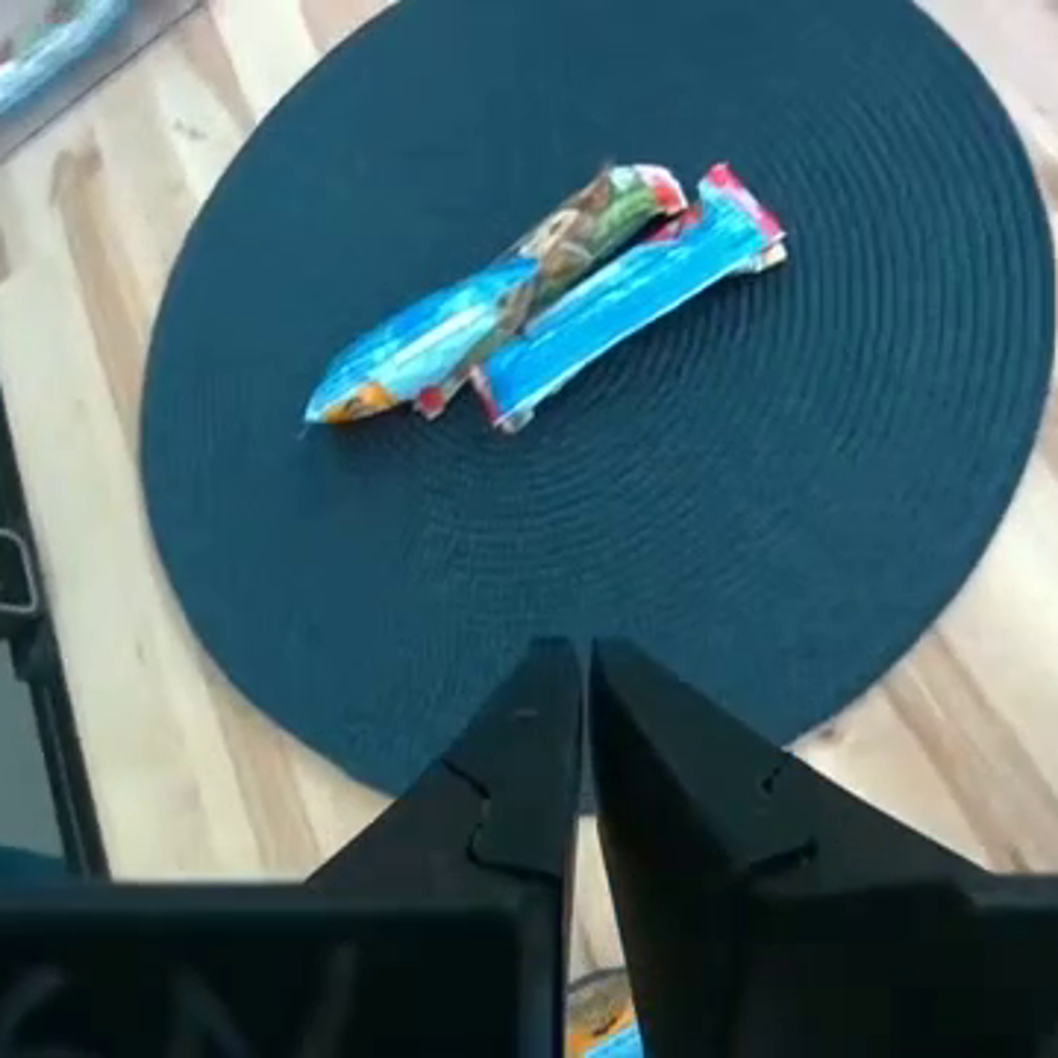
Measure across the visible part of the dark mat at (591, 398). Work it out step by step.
Physical size ~ 37.5 cm
Endpoints: (145, 398), (1044, 398)
Size in the image = 1044 - 145 = 899 px
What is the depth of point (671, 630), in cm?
33.4
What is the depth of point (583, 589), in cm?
35.0
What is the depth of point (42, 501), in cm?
46.7
